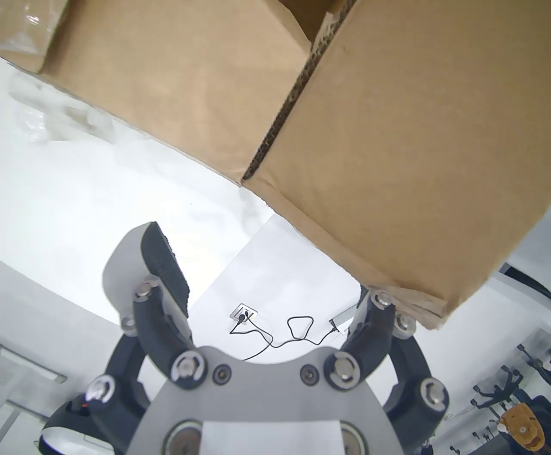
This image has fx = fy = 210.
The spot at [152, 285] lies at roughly 8.4 cm from the camera.
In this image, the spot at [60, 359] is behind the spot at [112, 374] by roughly 107.2 cm.
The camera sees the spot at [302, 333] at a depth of 123.3 cm.
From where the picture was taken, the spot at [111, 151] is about 25.9 cm away.
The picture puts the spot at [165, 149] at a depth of 26.6 cm.
